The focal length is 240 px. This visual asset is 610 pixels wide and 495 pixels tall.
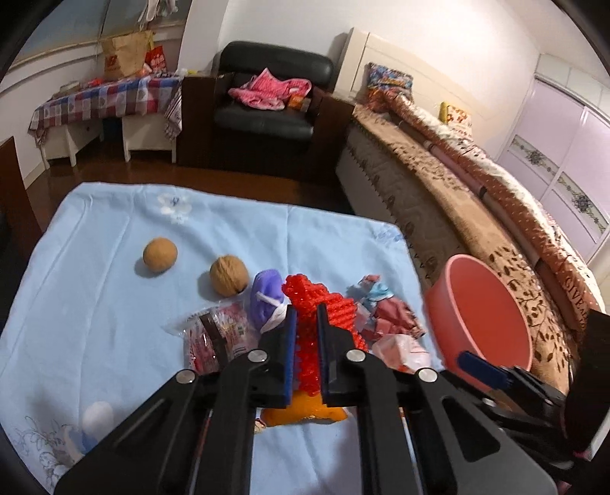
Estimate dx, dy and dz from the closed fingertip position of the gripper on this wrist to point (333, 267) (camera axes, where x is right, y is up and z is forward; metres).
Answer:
(0.032, 0.016, 0.140)

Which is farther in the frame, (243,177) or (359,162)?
(243,177)

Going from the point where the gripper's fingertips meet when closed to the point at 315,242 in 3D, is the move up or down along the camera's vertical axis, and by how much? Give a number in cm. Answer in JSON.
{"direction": "up", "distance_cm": 4.5}

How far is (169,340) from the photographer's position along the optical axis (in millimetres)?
164

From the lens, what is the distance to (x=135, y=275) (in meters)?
0.190

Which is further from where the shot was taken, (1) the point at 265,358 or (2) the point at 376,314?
(2) the point at 376,314

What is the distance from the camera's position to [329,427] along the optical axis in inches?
5.93

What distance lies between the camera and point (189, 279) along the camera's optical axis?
209mm

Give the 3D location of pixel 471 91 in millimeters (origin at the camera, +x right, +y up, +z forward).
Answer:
(1576, 1526, 1419)

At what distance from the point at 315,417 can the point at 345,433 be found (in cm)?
4.1

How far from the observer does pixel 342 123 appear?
3.638ft

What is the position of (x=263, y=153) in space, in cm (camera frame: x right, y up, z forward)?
(-23.0, 52.5, 117.2)

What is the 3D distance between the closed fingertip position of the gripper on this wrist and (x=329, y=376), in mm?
64

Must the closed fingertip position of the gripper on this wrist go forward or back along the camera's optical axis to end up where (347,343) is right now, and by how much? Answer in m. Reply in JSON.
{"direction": "back", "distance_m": 0.044}

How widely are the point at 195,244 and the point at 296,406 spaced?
0.618 ft

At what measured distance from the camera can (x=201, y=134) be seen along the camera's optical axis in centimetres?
103.6

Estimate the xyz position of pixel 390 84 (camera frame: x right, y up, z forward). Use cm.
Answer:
(60.8, 120.2, 129.5)

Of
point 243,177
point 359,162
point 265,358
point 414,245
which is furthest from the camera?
point 243,177

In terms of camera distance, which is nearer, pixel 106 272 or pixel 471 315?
pixel 106 272

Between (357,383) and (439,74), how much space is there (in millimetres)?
2285

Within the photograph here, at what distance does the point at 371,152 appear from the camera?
96.0cm

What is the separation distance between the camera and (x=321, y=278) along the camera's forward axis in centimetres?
25.7

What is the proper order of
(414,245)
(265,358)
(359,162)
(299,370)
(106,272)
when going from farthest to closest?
(359,162), (414,245), (106,272), (299,370), (265,358)

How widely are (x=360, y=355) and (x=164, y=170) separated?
1421 millimetres

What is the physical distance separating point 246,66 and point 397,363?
170.7 centimetres

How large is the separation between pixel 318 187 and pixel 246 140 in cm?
49.8

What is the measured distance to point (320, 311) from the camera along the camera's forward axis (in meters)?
0.107
